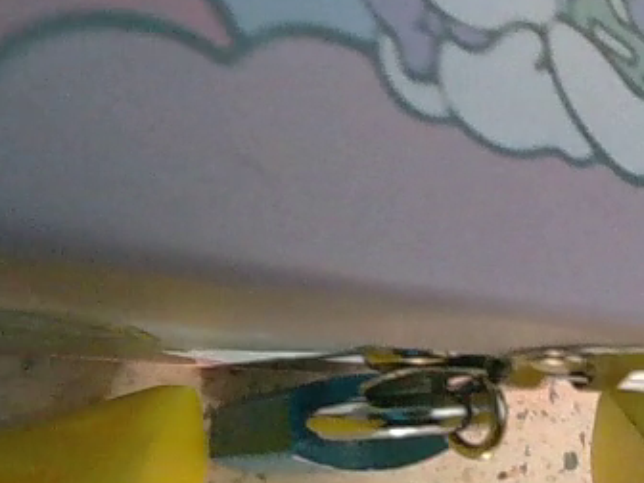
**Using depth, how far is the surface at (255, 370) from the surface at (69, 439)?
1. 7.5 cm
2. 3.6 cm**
2. 3.6 cm

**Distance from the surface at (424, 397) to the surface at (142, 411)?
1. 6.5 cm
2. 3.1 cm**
2. 3.1 cm

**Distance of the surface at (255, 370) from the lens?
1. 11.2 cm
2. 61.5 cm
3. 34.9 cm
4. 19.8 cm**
1. 11.2 cm

